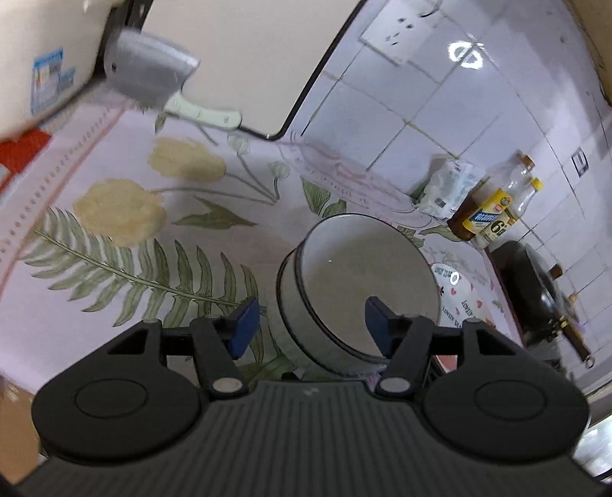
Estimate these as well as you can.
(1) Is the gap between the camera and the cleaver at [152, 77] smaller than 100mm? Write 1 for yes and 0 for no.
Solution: 0
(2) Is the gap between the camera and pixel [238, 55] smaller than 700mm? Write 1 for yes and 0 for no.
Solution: 1
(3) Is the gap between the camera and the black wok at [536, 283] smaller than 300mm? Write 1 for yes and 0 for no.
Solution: 0
